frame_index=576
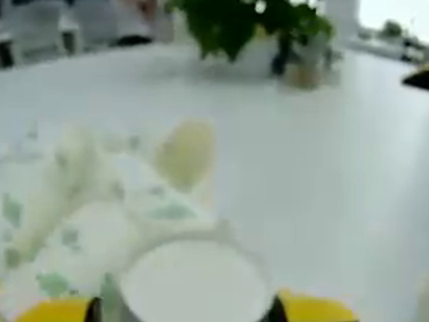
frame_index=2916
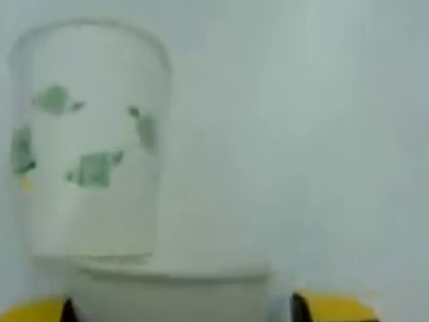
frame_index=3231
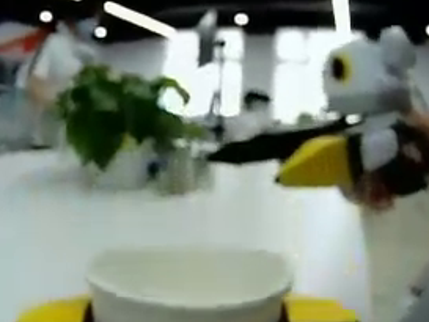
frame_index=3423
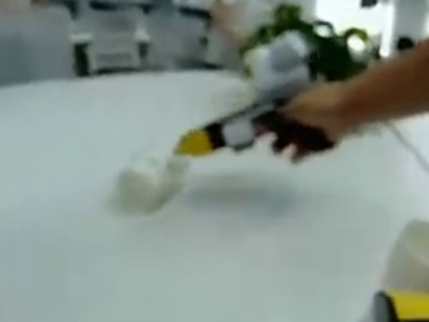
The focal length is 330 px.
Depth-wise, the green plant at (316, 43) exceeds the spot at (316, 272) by 43.6 cm.
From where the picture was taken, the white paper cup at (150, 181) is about 37.8 cm away.
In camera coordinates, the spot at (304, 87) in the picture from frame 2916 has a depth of 18.8 cm.
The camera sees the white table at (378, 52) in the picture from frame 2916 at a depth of 20.6 cm.
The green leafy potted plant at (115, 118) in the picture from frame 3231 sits 71.2 cm from the camera.
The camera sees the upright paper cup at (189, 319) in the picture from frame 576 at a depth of 8.9 cm.
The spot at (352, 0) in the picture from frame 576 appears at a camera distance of 462.4 cm.
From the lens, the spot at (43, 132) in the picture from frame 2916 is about 10.2 cm away.
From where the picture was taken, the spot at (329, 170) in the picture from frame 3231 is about 17.7 cm away.
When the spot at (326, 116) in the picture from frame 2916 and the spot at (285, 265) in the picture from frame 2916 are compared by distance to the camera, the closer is the spot at (285, 265) in the picture from frame 2916.
